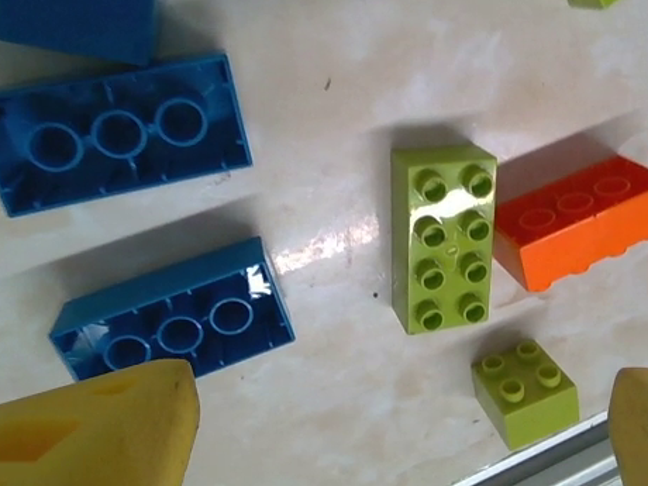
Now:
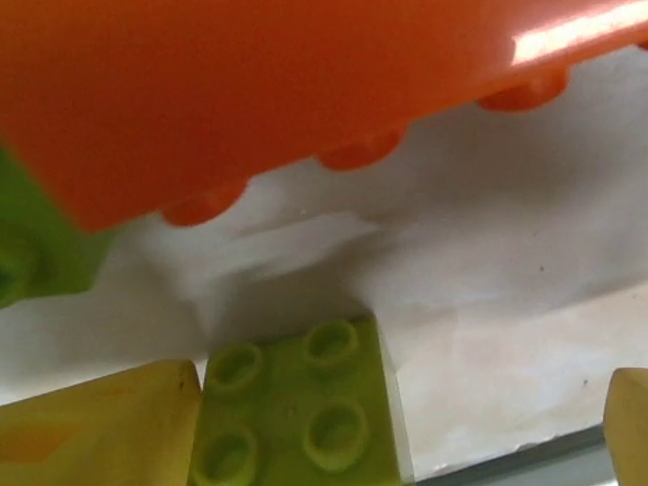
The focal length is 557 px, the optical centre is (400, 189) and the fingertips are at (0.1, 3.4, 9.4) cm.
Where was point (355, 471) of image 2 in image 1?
[559, 385]
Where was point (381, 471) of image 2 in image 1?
[569, 383]
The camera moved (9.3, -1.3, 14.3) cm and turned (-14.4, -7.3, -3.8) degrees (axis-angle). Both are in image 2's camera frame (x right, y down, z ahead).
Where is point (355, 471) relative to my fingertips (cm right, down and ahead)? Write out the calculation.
In image 1: (559, 385)
Lens distortion: small
With the camera's turn undone = (559, 385) rotated by (14.4, 7.3, 3.8) degrees = (619, 255)
Parallax in x = 619 - 355 = 264 px
Pixels from centre = 619 - 400 = 219 px
Depth = (focal length * move right - pixels from centre * move ahead) / parallax = (557 * 9.3 - 219 * 14.3) / 264 = (5180.1 - 3131.7) / 264 = 2048.4 / 264 = 7.8 cm
Right of the camera = (x - centre x) * depth / focal length = (355 - 400) * 7.8 / 557 = -0.6 cm
Down from the camera = (y - centre y) * depth / focal length = (471 - 189) * 7.8 / 557 = 3.9 cm
Offset = (right, down, depth) - fingertips = (-0.6, 3.9, 7.8) - (0.1, 3.4, 9.4) = (-0.7, 0.5, -1.6) cm
If I closed now, would that point be between the fingertips? yes
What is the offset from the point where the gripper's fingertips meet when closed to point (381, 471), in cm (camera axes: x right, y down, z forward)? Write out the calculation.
In image 1: (569, 383)
Lens distortion: small
With the camera's turn undone = (569, 383) rotated by (14.4, 7.3, 3.8) degrees = (629, 254)
Parallax in x = 629 - 381 = 248 px
Pixels from centre = 629 - 400 = 229 px
Depth = (focal length * move right - pixels from centre * move ahead) / parallax = (557 * 9.3 - 229 * 14.3) / 248 = (5180.1 - 3274.7) / 248 = 1905.4 / 248 = 7.7 cm
Right of the camera = (x - centre x) * depth / focal length = (381 - 400) * 7.7 / 557 = -0.3 cm
Down from the camera = (y - centre y) * depth / focal length = (471 - 189) * 7.7 / 557 = 3.9 cm
Offset = (right, down, depth) - fingertips = (-0.3, 3.9, 7.7) - (0.1, 3.4, 9.4) = (-0.4, 0.5, -1.7) cm
If I closed now, would that point be between the fingertips? yes
